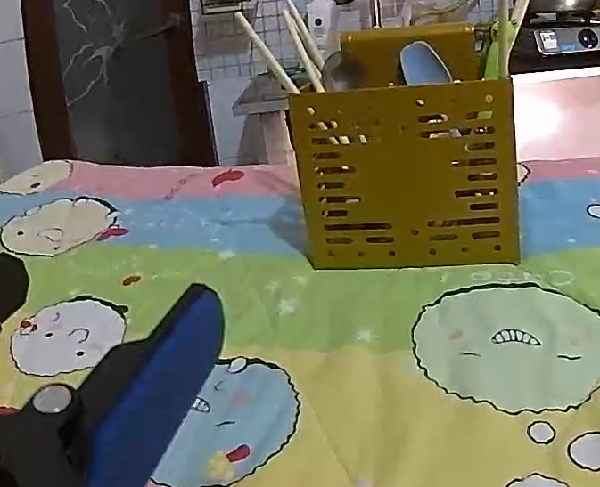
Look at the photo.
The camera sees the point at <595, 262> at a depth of 32.7 centimeters.
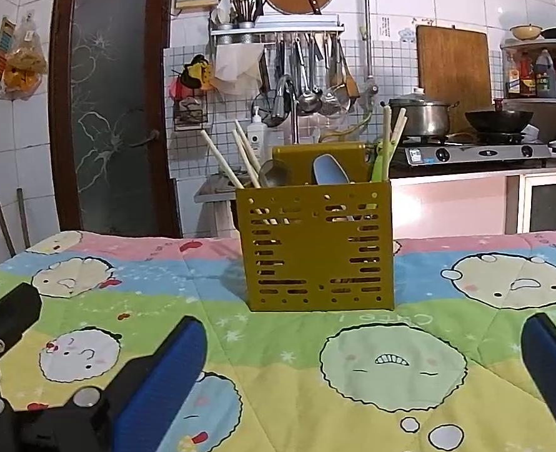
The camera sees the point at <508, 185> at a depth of 133.3 centimeters.
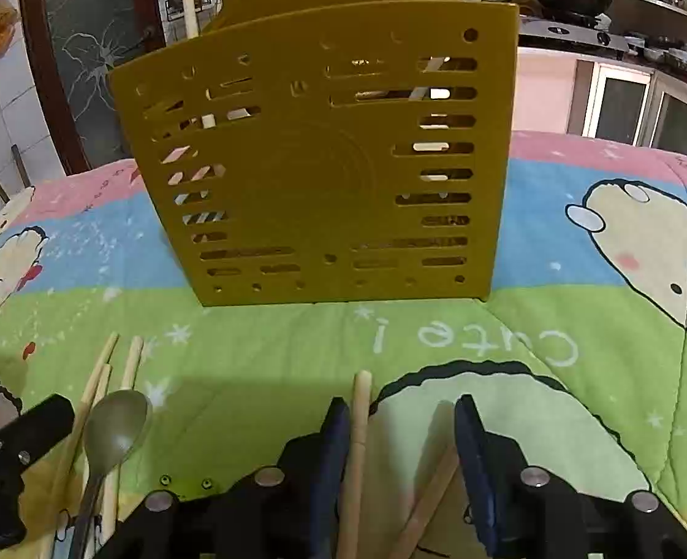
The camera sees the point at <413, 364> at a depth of 14.5 centimeters.
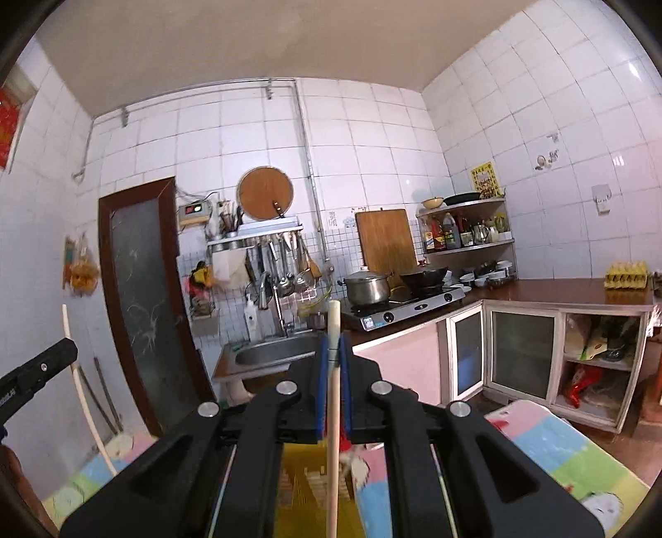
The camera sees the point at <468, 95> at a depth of 158.1 centimeters.
